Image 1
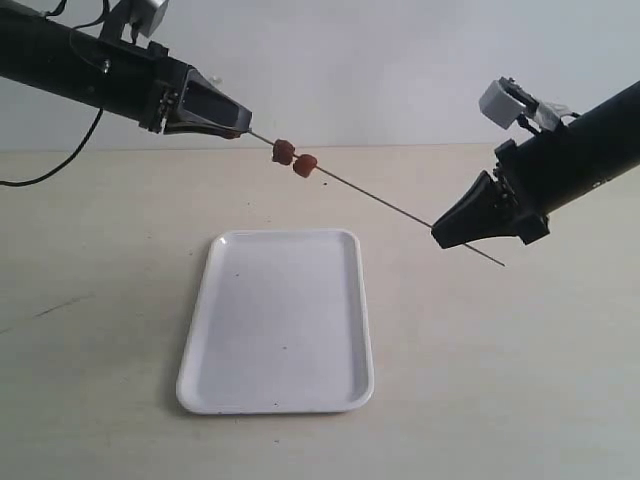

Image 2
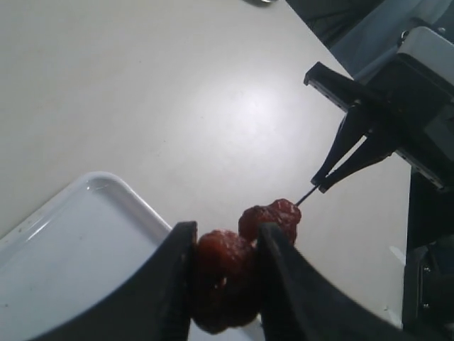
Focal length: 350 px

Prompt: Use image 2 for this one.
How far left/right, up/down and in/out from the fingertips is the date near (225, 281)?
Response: 0.002 metres to the left, then 0.000 metres down, then 0.016 metres back

